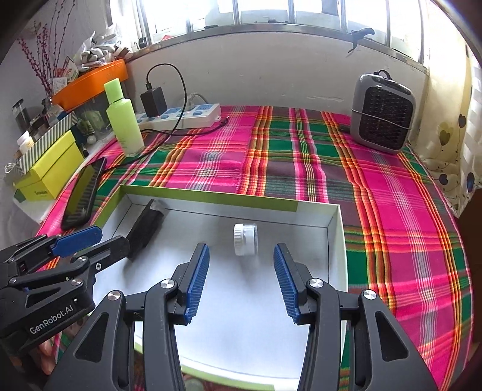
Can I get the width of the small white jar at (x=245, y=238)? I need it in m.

0.019 metres.

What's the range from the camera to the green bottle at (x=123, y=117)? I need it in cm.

25.2 centimetres.

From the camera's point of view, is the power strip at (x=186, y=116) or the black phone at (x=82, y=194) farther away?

The power strip.

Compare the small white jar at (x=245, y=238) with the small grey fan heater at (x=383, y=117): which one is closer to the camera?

The small white jar.

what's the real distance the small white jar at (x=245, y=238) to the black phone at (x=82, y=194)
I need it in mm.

293 millimetres.

